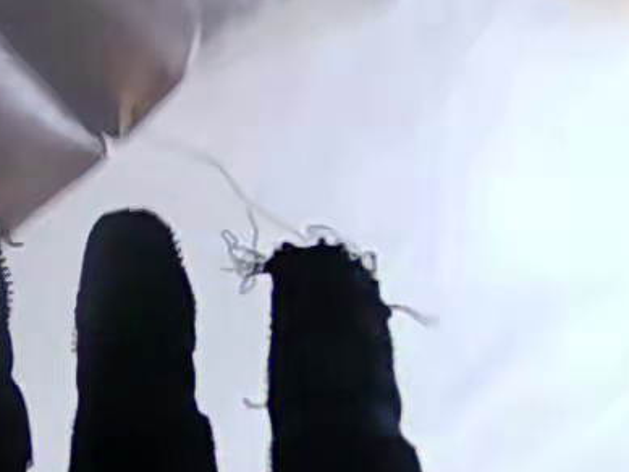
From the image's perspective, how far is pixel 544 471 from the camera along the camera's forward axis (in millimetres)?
760

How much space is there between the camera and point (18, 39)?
59.2 centimetres

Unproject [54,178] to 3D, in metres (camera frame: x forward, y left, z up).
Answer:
(0.584, 0.178, 0.040)

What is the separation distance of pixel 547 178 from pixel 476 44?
135 mm

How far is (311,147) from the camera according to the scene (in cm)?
73.2

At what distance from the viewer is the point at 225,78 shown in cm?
70.5

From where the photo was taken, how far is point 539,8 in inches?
35.65

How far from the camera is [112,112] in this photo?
2.047ft

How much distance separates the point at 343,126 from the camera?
75.5 cm

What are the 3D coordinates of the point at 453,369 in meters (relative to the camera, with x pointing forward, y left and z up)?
(0.746, -0.103, -0.106)

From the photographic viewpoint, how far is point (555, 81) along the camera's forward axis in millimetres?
888

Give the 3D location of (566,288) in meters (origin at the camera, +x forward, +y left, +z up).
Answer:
(0.824, -0.205, -0.045)

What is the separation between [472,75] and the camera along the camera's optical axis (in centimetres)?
84.0

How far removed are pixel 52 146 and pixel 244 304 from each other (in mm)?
185
